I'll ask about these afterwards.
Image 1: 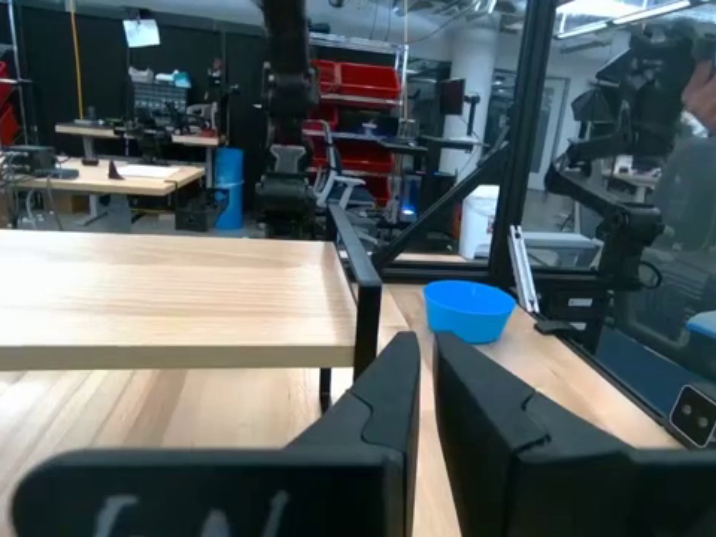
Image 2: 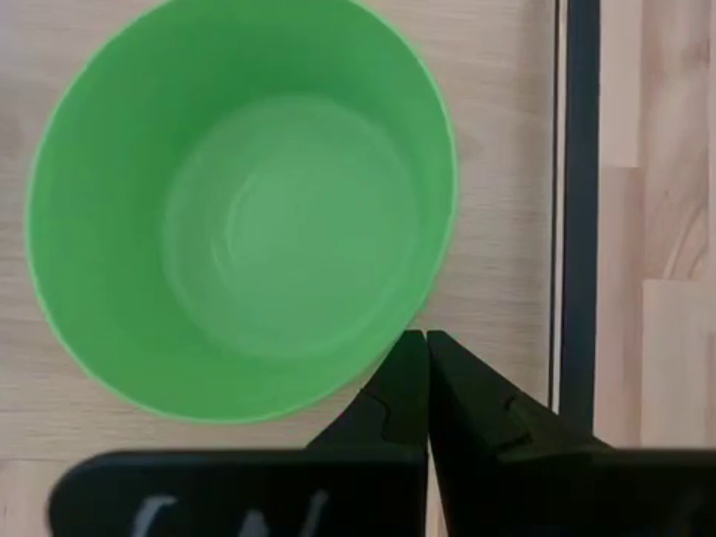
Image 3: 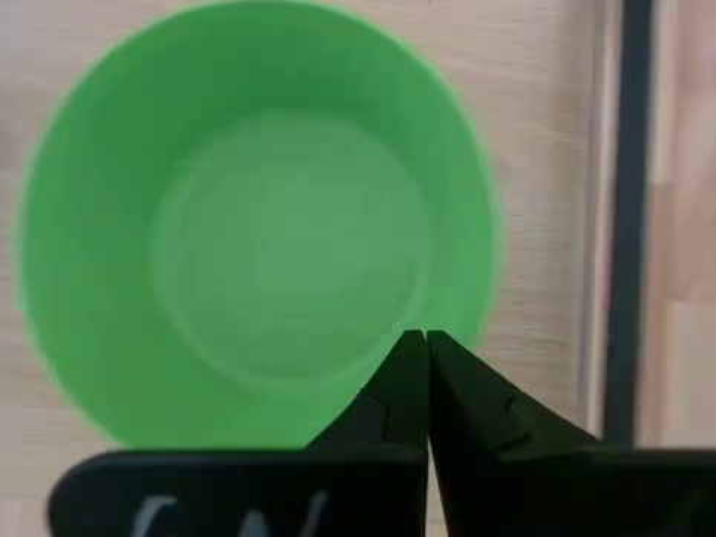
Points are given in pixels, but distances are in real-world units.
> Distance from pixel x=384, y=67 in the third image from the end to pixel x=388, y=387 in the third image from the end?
4.34m.
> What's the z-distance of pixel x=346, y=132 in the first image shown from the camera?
4.12m.
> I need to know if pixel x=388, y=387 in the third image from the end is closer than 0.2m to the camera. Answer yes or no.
Yes.
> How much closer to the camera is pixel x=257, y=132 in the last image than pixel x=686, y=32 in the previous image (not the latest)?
0.17m.
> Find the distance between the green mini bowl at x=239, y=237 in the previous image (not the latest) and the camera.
0.18m.
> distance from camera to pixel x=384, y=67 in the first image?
4.06m.
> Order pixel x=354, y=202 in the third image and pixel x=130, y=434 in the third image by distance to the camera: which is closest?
Pixel x=130, y=434 in the third image.
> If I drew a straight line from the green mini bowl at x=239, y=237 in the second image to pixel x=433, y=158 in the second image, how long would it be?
0.08m.
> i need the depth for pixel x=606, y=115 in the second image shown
0.33m.
